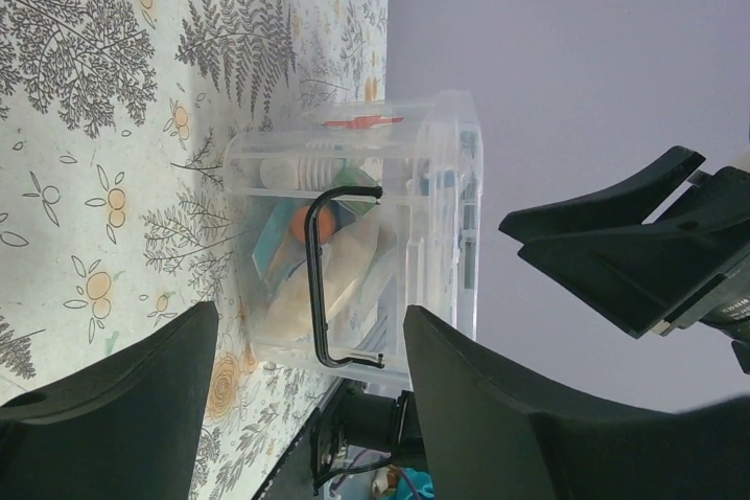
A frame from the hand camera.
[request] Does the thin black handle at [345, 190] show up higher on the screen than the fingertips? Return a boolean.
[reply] True.
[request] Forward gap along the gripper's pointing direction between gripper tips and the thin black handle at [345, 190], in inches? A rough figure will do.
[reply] The approach depth from the fingertips to the thin black handle at [345, 190] is about 4 inches.
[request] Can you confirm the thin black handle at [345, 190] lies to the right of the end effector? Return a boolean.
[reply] True
